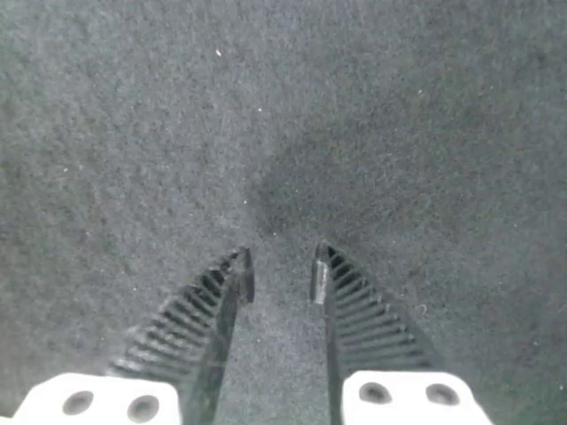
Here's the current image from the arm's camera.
What is the distance between the camera and point (217, 283)?
[A] 5.9 cm [B] 11.4 cm [C] 21.8 cm
Answer:
[B]
Straight-line distance, point (56, 107) to point (298, 277)?
[A] 5.2 cm [B] 1.4 cm [C] 2.7 cm [D] 10.0 cm
Answer:
[D]
please estimate depth for point (106, 92)
[A] 13.3 cm [B] 26.0 cm [C] 51.0 cm [D] 6.8 cm
Answer:
[A]
